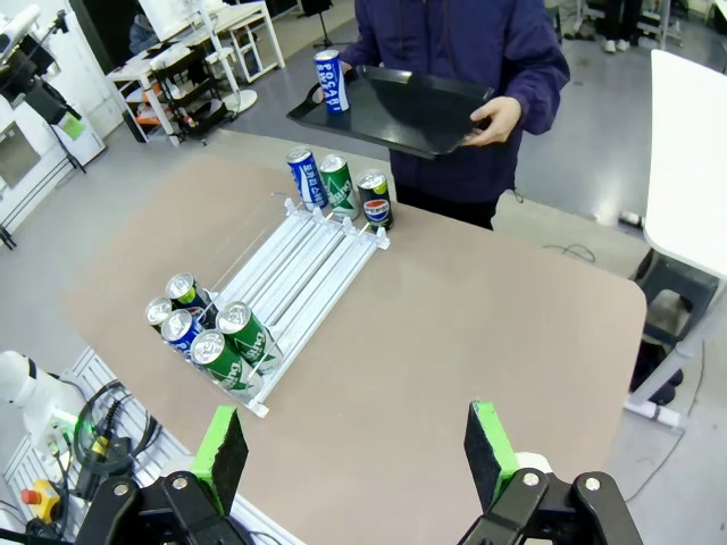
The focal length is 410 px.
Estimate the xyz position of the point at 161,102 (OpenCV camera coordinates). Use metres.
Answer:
(-1.561, -1.392, 2.713)

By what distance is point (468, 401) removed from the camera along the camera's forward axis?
55.3 centimetres

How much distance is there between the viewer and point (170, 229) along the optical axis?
0.915 m

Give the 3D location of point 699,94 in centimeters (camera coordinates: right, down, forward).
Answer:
(109.3, -61.7, 92.2)

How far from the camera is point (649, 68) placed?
8.623 feet

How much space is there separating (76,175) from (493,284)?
4.114 m

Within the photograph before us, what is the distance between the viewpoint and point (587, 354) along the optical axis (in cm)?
55.2

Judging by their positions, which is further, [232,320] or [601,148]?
[601,148]

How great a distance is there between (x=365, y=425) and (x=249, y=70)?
3.692 metres

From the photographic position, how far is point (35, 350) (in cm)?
199.7

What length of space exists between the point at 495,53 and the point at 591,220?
141.6 cm

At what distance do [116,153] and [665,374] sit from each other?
4.216 metres

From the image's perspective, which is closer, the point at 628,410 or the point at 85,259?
the point at 628,410

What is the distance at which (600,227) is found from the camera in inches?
69.40

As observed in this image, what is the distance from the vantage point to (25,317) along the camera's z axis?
2205mm

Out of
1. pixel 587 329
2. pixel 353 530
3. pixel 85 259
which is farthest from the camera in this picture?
pixel 85 259

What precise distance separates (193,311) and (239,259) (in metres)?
0.192

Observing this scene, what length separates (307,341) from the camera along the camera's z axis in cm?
66.1

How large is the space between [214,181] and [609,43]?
365.6 cm

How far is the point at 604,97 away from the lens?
2.423 m

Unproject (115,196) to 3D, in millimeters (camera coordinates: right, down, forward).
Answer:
(-1937, -672, 2766)

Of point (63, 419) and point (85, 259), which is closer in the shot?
point (63, 419)

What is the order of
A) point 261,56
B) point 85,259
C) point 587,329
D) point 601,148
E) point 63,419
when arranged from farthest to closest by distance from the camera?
point 261,56
point 85,259
point 601,148
point 63,419
point 587,329
